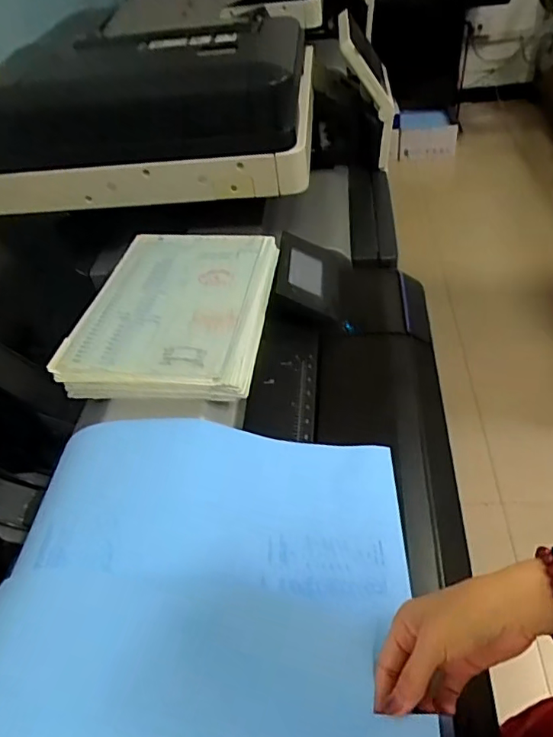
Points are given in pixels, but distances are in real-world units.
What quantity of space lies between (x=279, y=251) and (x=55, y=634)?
591 mm

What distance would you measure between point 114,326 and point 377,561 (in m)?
0.420

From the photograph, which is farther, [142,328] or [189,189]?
[189,189]

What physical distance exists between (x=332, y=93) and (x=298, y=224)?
0.430 metres

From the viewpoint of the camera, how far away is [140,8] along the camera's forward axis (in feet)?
4.136

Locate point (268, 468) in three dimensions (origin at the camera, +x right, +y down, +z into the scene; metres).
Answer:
(-0.009, 0.110, 0.602)

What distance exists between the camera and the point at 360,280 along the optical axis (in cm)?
91.0

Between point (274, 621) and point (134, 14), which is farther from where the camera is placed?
point (134, 14)

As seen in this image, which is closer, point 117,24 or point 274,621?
point 274,621

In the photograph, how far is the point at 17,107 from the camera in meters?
0.955

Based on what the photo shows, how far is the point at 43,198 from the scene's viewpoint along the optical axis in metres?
1.041

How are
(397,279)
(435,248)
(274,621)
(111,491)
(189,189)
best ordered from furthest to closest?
(435,248)
(189,189)
(397,279)
(111,491)
(274,621)

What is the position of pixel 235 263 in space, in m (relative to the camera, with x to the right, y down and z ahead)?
(-0.057, -0.146, 0.780)

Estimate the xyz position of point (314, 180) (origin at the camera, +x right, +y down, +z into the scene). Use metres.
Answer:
(0.084, -0.411, 1.219)

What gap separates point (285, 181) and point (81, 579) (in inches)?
29.50

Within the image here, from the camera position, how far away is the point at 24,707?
40.8cm

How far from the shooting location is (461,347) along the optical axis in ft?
6.788

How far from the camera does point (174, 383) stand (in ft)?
2.055

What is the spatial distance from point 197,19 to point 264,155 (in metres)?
0.571

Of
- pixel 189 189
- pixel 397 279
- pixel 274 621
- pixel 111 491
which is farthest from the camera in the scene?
pixel 189 189

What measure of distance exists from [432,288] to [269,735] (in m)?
1.902

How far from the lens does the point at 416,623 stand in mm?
397

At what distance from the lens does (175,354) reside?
25.76 inches
